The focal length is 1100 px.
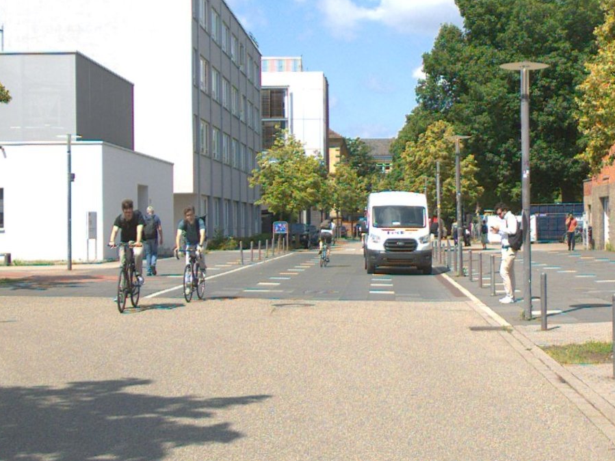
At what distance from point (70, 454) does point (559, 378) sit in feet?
17.1

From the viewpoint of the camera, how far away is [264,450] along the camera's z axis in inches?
290

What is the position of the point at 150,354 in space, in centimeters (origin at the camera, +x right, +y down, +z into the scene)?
(-175, 133, 1252)

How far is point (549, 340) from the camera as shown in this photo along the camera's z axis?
45.4ft

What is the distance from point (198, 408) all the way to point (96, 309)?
397 inches

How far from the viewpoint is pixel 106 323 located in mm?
16117

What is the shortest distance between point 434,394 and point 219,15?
6594cm

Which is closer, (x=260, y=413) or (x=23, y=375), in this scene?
(x=260, y=413)

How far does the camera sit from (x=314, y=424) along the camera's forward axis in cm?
823

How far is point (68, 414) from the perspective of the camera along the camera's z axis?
8.78 meters

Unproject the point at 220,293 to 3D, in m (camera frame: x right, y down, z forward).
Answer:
(-1.74, 1.22, 22.48)

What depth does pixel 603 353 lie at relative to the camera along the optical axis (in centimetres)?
1266

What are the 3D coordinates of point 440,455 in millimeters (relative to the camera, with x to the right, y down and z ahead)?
(874, 1412, 7248)

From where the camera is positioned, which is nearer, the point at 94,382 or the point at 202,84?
the point at 94,382

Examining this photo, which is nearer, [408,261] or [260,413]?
[260,413]

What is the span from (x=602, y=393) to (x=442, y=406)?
5.45ft

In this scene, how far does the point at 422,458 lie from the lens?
7164mm

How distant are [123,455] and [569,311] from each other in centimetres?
1178

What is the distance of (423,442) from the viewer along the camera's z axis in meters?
7.69

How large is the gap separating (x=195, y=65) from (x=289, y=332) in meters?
50.6

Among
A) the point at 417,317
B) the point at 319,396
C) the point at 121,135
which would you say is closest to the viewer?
the point at 319,396

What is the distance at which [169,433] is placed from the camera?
789cm

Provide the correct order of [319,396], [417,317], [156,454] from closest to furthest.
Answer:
[156,454] < [319,396] < [417,317]
